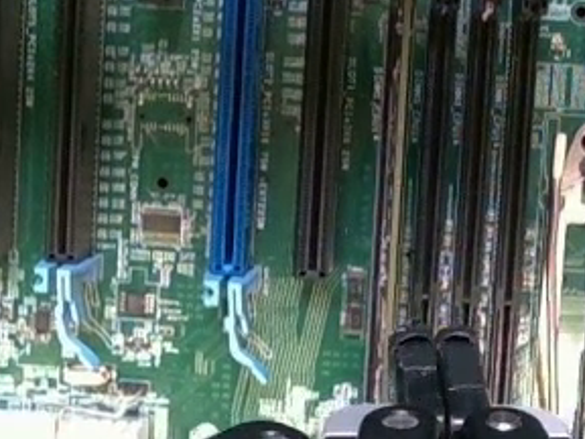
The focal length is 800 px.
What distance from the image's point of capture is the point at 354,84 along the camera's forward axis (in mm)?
198

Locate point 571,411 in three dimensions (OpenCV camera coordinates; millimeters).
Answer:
(71, 49, 203)

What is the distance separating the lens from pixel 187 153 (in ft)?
0.676

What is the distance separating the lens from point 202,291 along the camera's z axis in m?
0.211

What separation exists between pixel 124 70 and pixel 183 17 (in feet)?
0.066

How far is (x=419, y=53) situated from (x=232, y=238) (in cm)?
6.5

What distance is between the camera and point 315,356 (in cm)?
21.0

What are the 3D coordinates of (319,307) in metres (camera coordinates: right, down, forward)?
(0.007, 0.022, 0.208)

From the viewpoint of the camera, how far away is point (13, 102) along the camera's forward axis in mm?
206

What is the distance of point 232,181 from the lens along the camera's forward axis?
199 millimetres

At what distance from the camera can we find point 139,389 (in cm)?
21.7

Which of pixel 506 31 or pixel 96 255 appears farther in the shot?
pixel 96 255

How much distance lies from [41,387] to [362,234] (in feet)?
0.304

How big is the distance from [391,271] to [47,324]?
3.52 inches

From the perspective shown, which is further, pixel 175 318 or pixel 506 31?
pixel 175 318

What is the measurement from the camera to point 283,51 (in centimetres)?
19.9

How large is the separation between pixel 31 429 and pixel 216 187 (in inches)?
3.03

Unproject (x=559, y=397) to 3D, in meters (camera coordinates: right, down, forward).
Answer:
(0.068, 0.045, 0.203)

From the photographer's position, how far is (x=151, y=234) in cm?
21.0

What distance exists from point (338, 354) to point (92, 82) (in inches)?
3.65
